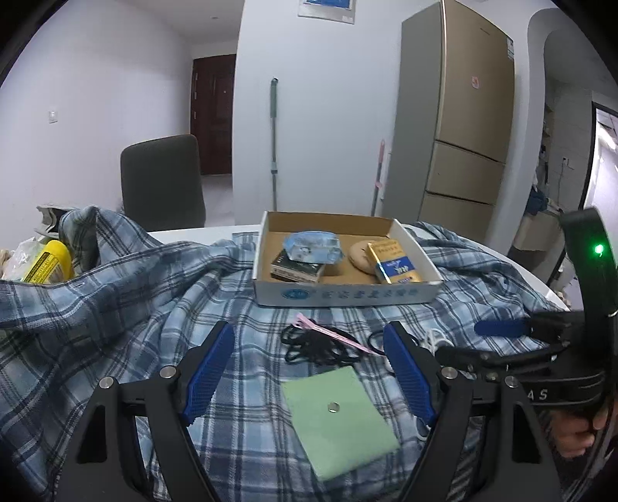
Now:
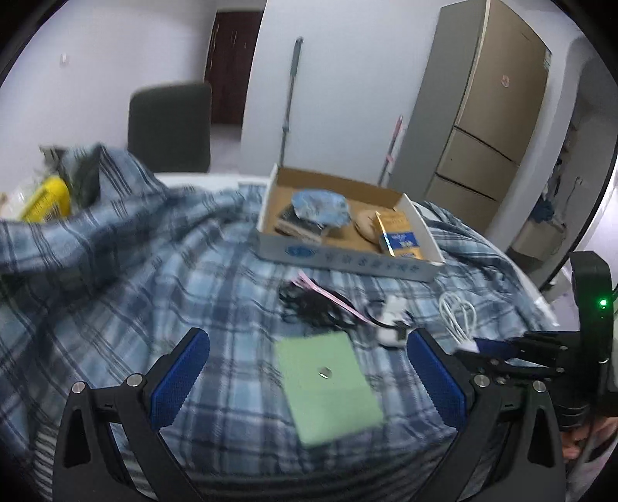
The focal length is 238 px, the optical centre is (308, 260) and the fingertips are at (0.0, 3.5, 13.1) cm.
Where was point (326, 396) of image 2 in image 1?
[337, 429]
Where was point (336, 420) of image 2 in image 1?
[349, 451]
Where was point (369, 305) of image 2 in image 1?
[372, 336]
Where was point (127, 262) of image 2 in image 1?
[132, 319]
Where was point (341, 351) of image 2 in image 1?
[348, 384]
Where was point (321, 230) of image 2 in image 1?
[316, 269]
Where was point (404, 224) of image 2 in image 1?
[397, 250]
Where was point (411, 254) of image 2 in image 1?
[409, 278]
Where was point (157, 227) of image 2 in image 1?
[157, 284]
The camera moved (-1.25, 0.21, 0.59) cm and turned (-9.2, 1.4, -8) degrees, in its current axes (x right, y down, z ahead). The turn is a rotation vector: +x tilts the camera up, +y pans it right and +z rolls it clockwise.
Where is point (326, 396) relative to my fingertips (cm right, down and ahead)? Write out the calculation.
Same point in image 1: (337, 429)
Lens distortion: too large to triangulate
Depth by eye ~ 16.4 cm
Right of the camera ~ 1.4 cm
Down from the camera ~ 10.7 cm
From the fingertips = (right, down, depth) - fingertips = (1.4, 10.7, 16.4) - (0.0, 3.5, 13.1) = (1.4, 7.2, 3.3) cm
Between the fingers? no
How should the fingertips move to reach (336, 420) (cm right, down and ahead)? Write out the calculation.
Same point in image 1: (349, 451)
Lens distortion: too large to triangulate
Depth by eye ~ 14.9 cm
Right of the camera ~ 2.1 cm
Down from the camera ~ 12.1 cm
From the fingertips = (right, down, depth) - fingertips = (2.1, 12.1, 14.9) - (0.0, 3.5, 13.1) = (2.1, 8.6, 1.8) cm
Between the fingers? no
